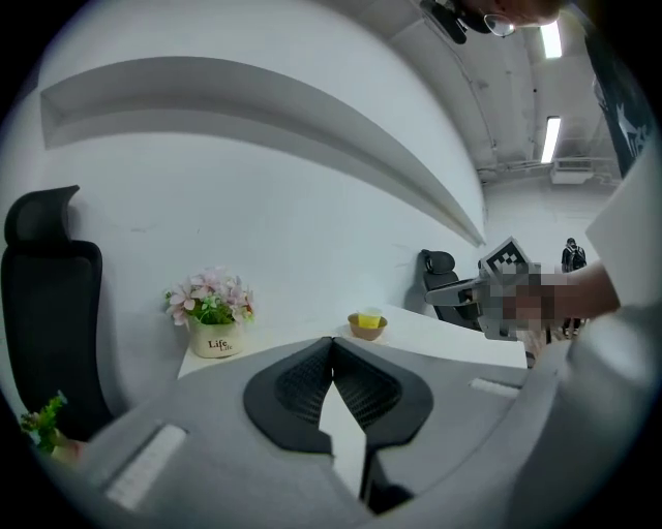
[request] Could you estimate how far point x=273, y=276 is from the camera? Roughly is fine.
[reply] 450 millimeters
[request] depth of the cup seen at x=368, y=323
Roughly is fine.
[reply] 411 millimeters
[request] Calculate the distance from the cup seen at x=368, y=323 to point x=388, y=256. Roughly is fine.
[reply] 419 millimeters
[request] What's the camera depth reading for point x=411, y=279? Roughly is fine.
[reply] 876 millimeters
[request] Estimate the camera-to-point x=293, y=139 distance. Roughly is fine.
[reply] 444 millimeters
